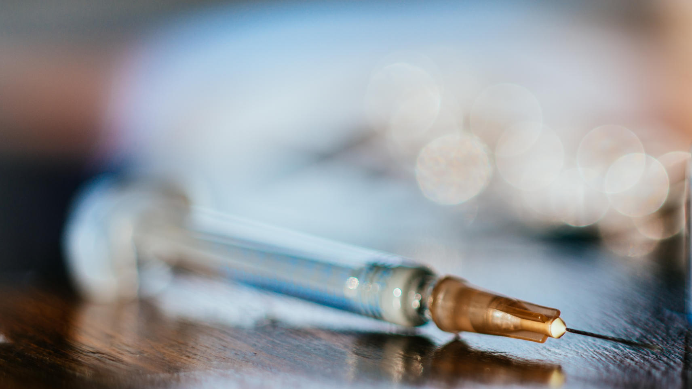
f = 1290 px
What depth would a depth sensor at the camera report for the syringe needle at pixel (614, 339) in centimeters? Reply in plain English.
I'd say 14.6 cm.
